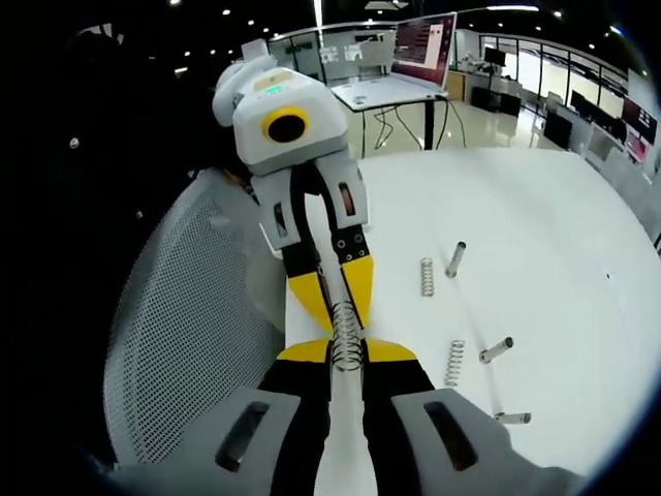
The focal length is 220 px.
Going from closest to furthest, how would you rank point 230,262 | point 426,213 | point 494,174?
point 230,262 < point 426,213 < point 494,174

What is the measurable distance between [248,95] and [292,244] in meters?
0.10

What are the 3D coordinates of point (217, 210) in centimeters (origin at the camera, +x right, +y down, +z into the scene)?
(-16.3, -4.6, 26.0)

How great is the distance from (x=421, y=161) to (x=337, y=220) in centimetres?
42.4

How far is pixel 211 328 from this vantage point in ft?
0.66

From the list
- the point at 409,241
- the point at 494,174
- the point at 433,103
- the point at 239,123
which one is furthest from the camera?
the point at 433,103

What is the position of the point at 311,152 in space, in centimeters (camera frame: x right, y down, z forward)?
(-1.9, -6.3, 14.0)

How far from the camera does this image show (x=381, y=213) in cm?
37.5

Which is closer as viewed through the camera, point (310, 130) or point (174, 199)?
point (310, 130)

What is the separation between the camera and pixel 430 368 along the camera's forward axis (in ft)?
0.64

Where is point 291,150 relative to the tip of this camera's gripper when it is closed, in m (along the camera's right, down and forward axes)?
(-0.035, -0.123, 0.005)

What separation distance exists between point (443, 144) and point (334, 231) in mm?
2693

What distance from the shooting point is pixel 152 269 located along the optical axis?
0.16 meters

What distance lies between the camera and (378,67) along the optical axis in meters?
3.83

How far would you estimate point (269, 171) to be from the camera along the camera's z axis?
149 millimetres

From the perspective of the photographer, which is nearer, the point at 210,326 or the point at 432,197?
the point at 210,326

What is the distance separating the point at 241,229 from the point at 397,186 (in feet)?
1.00

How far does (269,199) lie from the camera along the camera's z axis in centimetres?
15.4

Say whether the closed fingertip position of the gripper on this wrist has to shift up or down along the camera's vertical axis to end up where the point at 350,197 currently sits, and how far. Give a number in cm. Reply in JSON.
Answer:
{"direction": "up", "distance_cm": 9.5}

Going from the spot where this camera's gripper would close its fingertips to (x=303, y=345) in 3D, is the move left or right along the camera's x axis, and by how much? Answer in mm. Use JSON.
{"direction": "left", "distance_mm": 22}

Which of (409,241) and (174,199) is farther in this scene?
(409,241)

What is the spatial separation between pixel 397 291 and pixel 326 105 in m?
0.23

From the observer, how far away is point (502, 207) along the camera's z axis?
0.34 m

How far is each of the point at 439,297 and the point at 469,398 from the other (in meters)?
0.14

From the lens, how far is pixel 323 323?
14.5 centimetres

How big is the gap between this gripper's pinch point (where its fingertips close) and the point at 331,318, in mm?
24

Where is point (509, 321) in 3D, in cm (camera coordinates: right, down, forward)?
(21.6, 9.7, 20.2)
